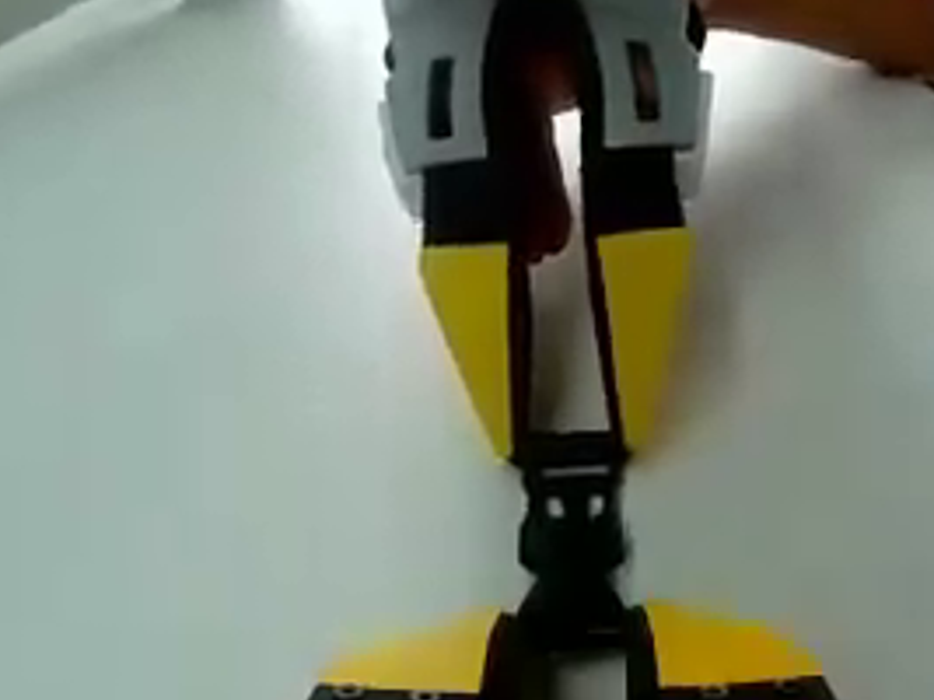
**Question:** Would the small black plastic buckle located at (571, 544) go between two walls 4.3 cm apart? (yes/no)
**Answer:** yes

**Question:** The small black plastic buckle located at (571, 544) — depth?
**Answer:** 138 mm

